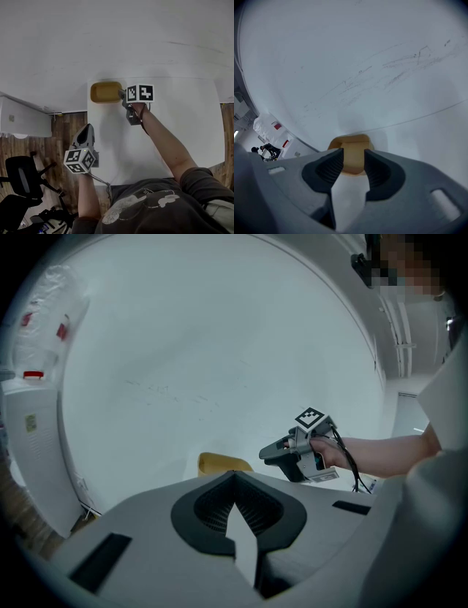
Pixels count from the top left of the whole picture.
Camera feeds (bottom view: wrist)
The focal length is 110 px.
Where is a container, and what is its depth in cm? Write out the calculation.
Location: (220, 463)
Edges: (197, 464), (249, 464)
Apparent size = 249 - 197 = 52 px
Actual size ≈ 17.6 cm
Depth = focal length · actual size / apparent size = 110 · 17.6 / 52 = 37.2 cm
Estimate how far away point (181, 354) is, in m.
0.304
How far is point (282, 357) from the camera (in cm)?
39.3
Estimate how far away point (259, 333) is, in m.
0.350
